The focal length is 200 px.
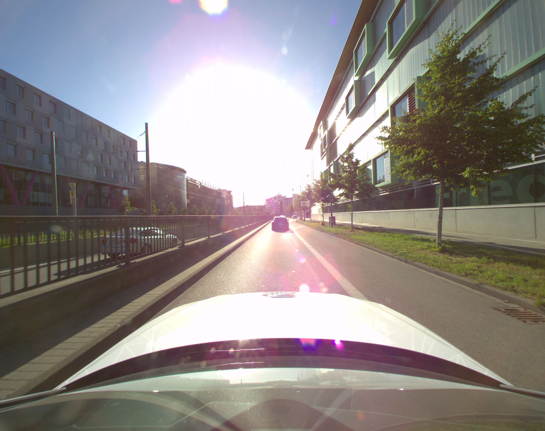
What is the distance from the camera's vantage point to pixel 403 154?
7379 millimetres

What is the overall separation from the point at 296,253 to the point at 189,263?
410cm

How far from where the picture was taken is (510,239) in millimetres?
8576

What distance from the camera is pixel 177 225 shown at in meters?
6.36

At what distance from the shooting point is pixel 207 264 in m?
5.95

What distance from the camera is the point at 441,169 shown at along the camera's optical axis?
720 cm

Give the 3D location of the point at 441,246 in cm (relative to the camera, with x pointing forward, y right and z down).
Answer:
(731, 590, 114)

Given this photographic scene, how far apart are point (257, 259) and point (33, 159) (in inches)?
2273

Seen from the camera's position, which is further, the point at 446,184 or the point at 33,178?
the point at 33,178

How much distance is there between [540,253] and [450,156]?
3710 mm

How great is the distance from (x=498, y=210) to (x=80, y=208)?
226ft

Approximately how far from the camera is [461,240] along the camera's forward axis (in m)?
9.06

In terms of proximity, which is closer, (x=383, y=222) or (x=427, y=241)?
(x=427, y=241)

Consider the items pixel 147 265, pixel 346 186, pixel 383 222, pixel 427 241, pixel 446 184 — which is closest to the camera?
pixel 147 265

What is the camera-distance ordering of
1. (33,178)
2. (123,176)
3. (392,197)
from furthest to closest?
(123,176) > (33,178) > (392,197)

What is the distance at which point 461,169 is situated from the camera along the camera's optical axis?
640 centimetres

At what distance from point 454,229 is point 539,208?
430 centimetres

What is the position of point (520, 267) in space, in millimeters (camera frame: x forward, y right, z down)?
(4977, 5965, 1279)

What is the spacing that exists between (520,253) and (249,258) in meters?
8.49

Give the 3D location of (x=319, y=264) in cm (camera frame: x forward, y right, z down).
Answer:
(638, 135, 154)

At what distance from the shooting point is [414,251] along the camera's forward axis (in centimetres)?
744

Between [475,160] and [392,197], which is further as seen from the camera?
[392,197]

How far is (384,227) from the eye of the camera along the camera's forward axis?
17.6 meters
